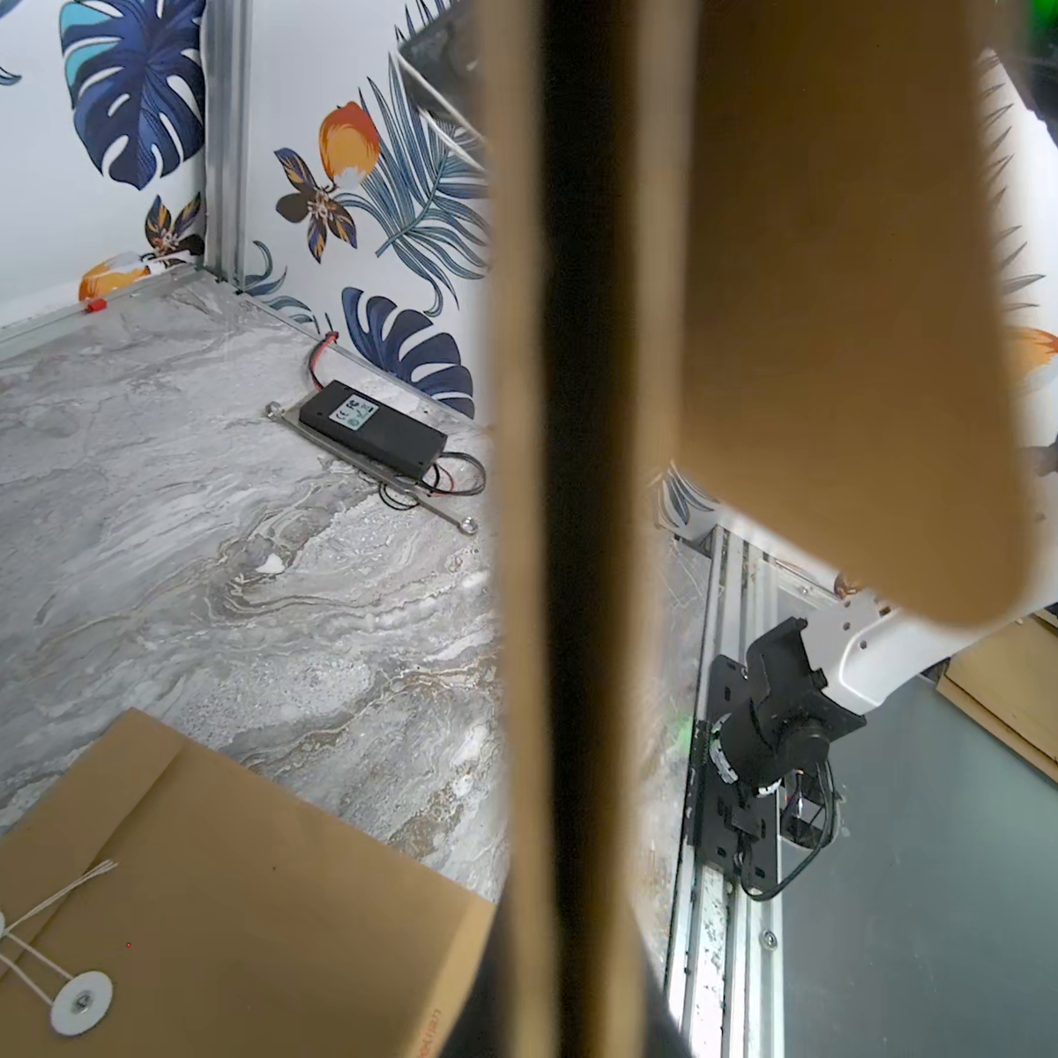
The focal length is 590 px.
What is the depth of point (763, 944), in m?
0.450
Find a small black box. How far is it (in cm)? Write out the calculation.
Location: (356, 420)
Opposite edges: (310, 398), (434, 460)
Span in the image = sqrt((434 - 310)**2 + (460 - 398)**2) = 139 px
Real span ~ 14.1 cm
Depth = focal length * real span / span in the image = 590 * 14.1 / 139 = 59.8 cm
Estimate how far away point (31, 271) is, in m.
0.582
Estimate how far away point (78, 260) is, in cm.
62.4
